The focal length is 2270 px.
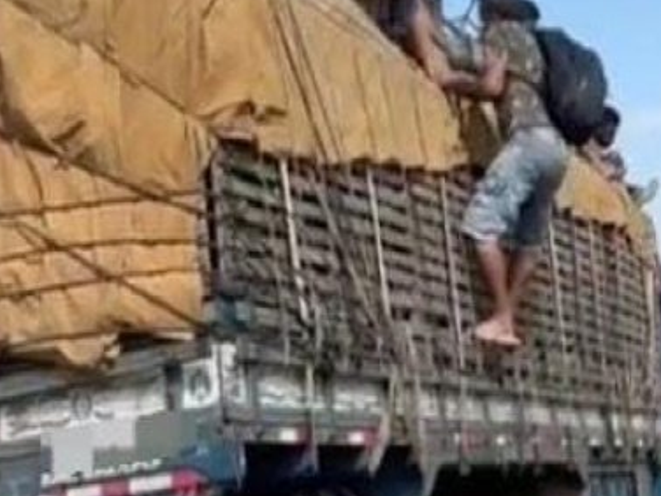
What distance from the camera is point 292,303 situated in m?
7.52

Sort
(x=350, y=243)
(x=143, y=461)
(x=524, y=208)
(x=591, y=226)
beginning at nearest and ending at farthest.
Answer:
(x=143, y=461)
(x=350, y=243)
(x=524, y=208)
(x=591, y=226)

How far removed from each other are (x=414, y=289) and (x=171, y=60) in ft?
6.52

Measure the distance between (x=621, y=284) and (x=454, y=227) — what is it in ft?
12.8

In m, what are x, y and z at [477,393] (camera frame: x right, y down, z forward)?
(0.62, 0.61, 9.52)

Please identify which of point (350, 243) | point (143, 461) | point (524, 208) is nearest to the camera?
point (143, 461)

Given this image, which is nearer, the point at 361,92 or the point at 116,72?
the point at 116,72

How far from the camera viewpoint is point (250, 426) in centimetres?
697

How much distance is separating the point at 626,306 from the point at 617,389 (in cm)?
87

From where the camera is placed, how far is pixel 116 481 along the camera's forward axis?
22.9ft

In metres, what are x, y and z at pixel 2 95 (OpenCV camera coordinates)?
(-1.04, -0.48, 7.25)

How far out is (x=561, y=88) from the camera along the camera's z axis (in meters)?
10.6

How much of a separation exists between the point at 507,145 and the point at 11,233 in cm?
355

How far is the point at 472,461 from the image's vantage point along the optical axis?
9.18m

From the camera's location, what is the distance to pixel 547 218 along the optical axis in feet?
34.7

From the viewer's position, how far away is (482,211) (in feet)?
32.5

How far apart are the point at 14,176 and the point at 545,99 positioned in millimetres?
3880

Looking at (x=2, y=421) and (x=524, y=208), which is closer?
(x=2, y=421)

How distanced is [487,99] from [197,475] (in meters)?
4.04

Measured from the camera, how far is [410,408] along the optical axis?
8404mm

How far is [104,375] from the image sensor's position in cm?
701

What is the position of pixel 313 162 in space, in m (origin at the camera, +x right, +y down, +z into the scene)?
(-0.06, -0.30, 7.93)

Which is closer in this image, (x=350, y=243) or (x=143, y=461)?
(x=143, y=461)
